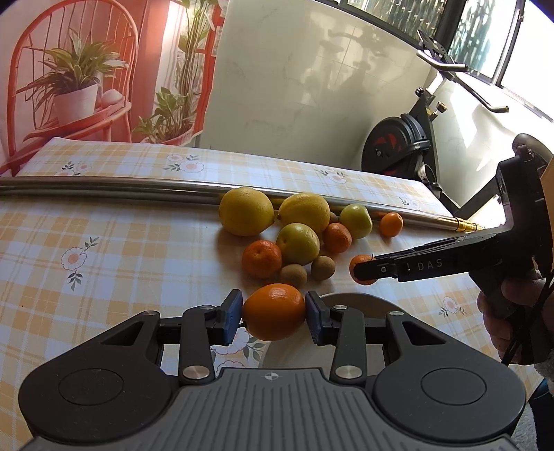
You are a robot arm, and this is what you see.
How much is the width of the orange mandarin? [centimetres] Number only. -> 3.3
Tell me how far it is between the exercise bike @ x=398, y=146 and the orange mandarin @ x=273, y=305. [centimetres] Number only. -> 129.5
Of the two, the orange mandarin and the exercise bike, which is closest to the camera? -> orange mandarin
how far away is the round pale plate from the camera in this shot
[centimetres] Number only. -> 24.0
